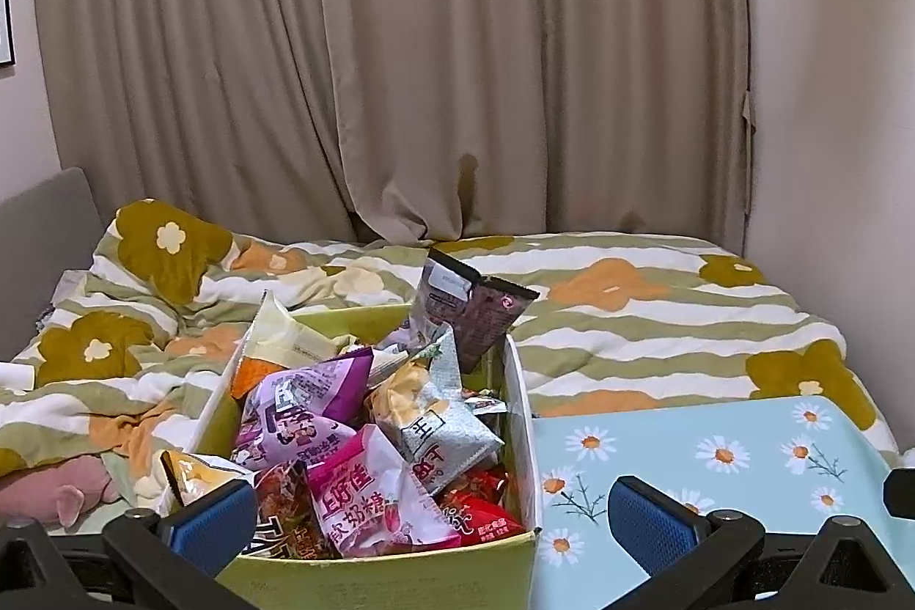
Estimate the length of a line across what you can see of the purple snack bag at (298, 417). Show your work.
Actual size ≈ 10.2 cm
Edge pixels: (237, 434), (363, 399)
Size in the image = √((363 - 237)² + (434 - 399)²) = 131 px
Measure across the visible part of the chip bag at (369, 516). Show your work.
Actual size ≈ 6.7 cm
Edge pixels: (332, 543), (418, 481)
Size in the image = √((418 - 332)² + (543 - 481)²) = 106 px
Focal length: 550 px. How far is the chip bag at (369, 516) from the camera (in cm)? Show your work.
Distance from the camera = focal length · actual size / size in the image = 550 · 6.7 / 106 = 34.8 cm
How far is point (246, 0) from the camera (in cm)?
120.2
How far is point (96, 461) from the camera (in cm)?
76.8
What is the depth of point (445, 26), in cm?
124.2
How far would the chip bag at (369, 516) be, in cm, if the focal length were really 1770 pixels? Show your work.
Distance from the camera = focal length · actual size / size in the image = 1770 · 6.7 / 106 = 111.9 cm
